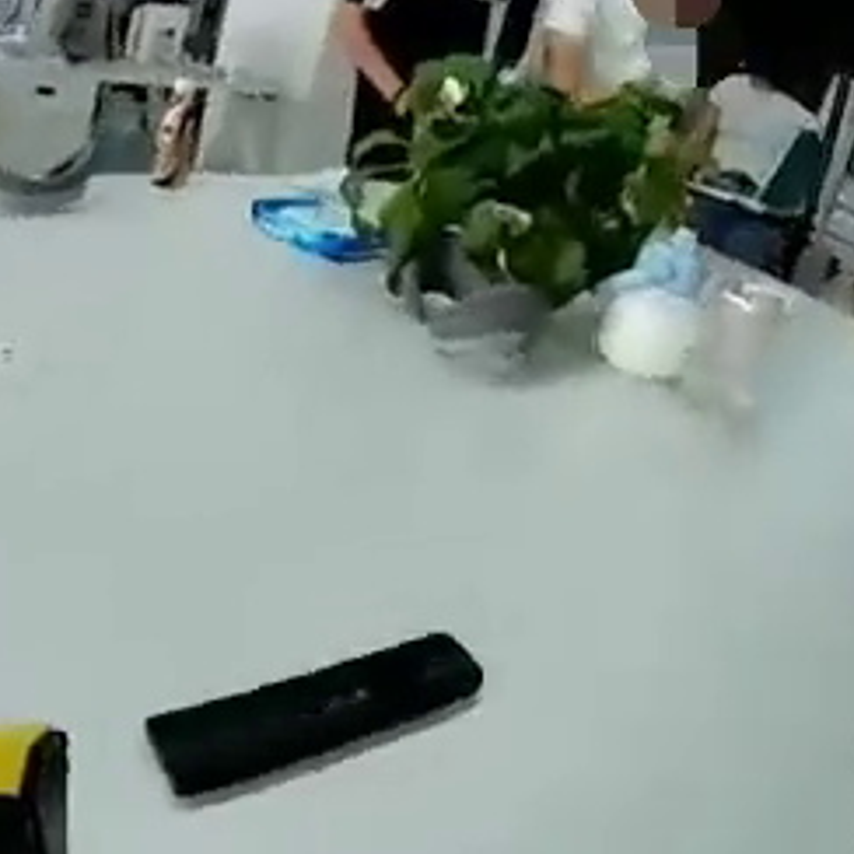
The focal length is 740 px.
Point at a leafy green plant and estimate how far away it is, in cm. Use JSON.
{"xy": [547, 187], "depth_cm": 68.4}
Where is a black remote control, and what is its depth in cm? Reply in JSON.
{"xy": [215, 747], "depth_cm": 24.7}
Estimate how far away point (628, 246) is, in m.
0.739
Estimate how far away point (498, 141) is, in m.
0.685
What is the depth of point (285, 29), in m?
3.121
